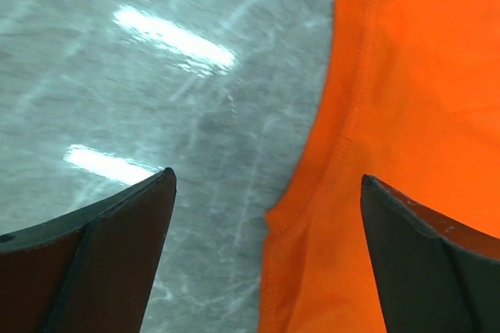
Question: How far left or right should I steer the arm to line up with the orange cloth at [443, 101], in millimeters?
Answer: Just about 132 millimeters to the right.

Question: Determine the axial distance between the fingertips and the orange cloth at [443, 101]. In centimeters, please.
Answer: I'd say 11.4 centimeters.

